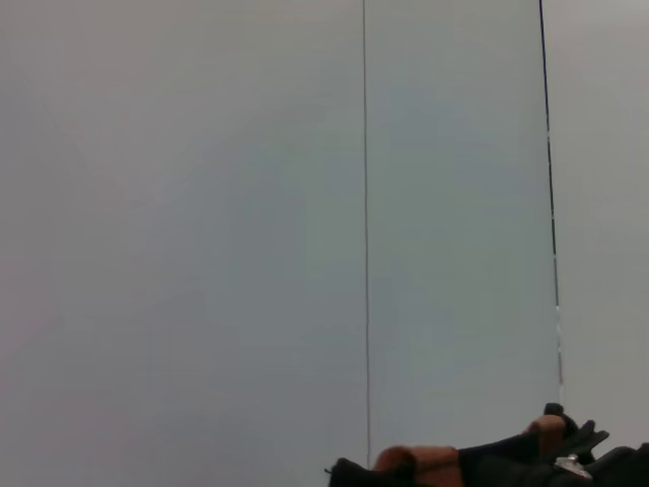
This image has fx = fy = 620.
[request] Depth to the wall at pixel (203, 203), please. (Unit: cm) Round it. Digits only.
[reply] 44
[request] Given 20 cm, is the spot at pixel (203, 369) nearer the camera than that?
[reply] No
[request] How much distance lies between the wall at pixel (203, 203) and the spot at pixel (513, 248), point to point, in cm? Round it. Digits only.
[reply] 47
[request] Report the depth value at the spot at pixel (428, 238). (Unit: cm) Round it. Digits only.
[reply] 64
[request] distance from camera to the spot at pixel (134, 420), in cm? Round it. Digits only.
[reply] 39
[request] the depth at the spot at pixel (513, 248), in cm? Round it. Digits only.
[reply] 78
